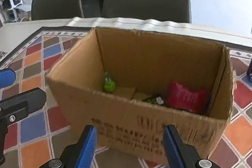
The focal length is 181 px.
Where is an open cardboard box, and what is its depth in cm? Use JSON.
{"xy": [142, 125], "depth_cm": 19.6}
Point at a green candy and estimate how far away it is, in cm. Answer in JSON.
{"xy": [108, 84], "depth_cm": 37.3}
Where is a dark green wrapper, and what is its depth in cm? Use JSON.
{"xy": [154, 99], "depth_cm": 34.7}
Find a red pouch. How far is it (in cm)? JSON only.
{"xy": [188, 97], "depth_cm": 30.2}
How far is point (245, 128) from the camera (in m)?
0.289
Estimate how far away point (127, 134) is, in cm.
22.7
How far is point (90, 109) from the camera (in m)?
0.221
